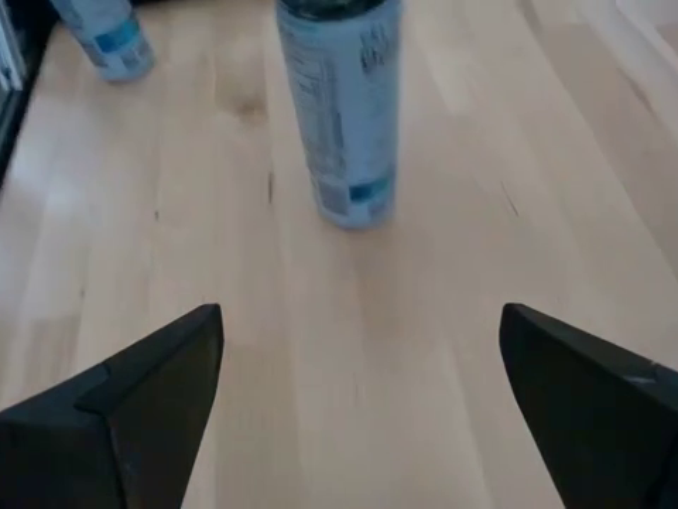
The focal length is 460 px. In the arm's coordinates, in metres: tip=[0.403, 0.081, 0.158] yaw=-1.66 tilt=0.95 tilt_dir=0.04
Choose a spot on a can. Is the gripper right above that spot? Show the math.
Can: at (342, 50)
Going straight down, the gripper lands at: (390, 454)
Gap right in the picture ≈ -0.004 m
Gap up in the picture ≈ 0.138 m
Picture right, in the arm's axes = (cos(yaw), sin(yaw)) = (cos(-1.66), sin(-1.66)) = (-0.089, -0.996)
Picture up, in the arm's axes = (-sin(yaw), cos(yaw)) = (0.996, -0.089)
Move = gap right × picture right + gap up × picture up = -0.004 × (-0.089, -0.996) + 0.138 × (0.996, -0.089) = (0.138, -0.008) m
Goal = tip + move = (0.403, 0.081) + (0.138, -0.008) = (0.541, 0.073) m
Distance to move = √(0.138² + (-0.008)²) = 0.138 m
Lined up (within 0.02 m)? 0.138 ≥ 0.02, so no
